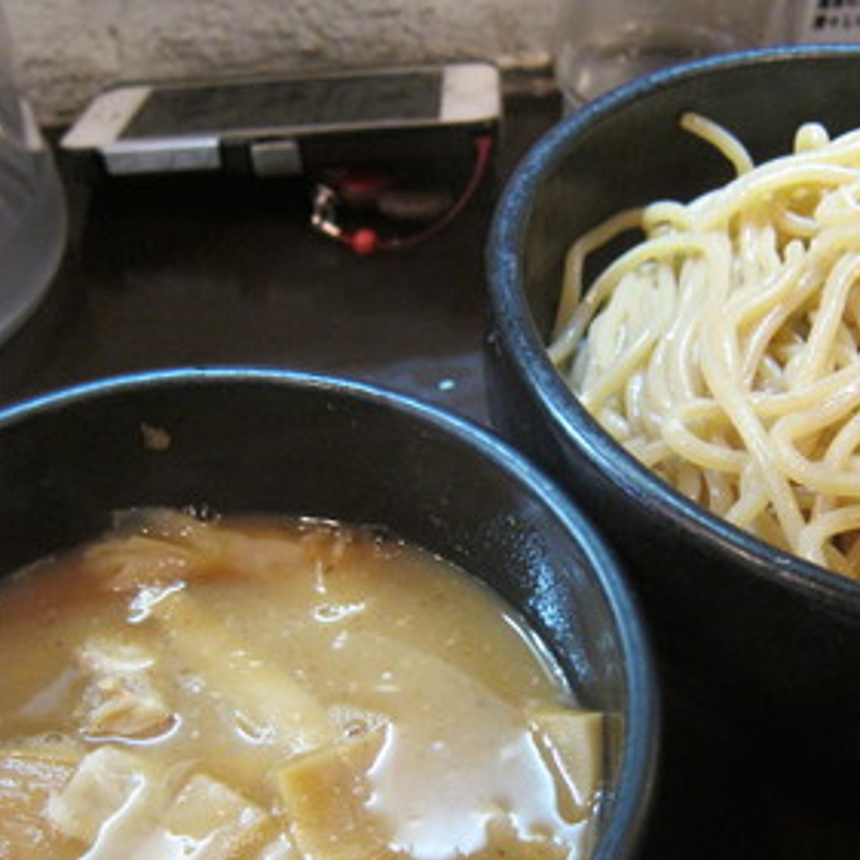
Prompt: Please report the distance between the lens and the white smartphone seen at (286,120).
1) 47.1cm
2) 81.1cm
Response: 1

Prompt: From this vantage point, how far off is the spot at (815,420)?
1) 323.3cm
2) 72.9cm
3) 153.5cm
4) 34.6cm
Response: 4

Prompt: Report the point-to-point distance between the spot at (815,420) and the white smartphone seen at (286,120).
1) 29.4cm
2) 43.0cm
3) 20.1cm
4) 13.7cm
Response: 3

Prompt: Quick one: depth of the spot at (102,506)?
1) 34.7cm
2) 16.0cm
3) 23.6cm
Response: 1

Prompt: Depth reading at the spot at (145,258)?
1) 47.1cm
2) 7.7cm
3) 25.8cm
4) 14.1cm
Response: 1

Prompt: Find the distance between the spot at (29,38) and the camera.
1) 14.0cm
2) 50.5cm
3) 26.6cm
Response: 2

